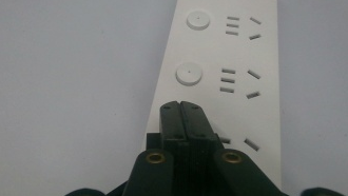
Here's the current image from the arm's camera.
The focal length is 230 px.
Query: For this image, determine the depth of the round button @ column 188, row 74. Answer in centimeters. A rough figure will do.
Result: 13
